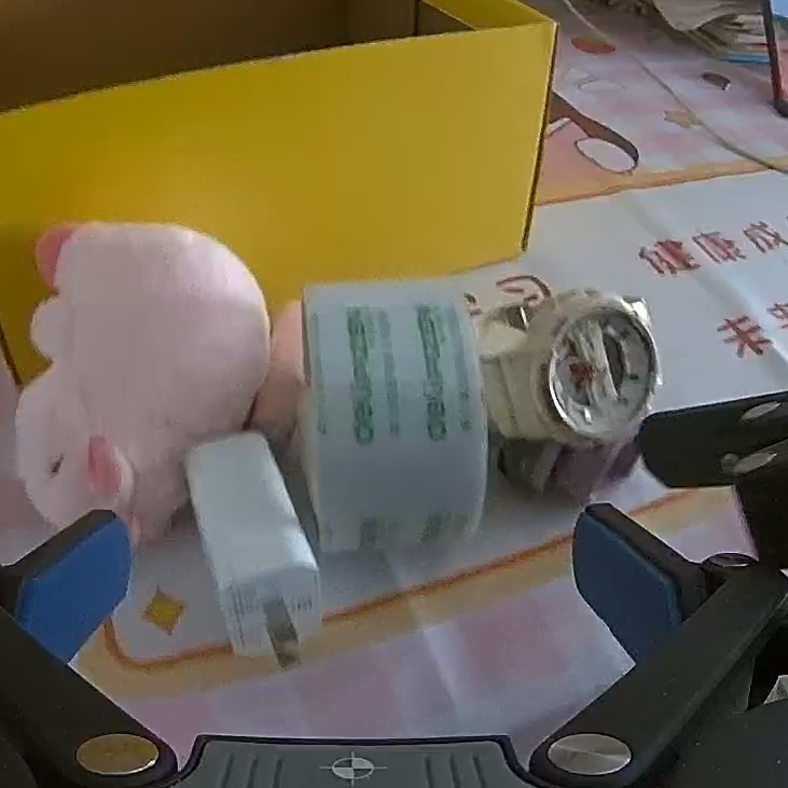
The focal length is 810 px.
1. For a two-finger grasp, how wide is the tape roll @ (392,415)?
48 millimetres.
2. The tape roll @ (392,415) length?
77 millimetres.
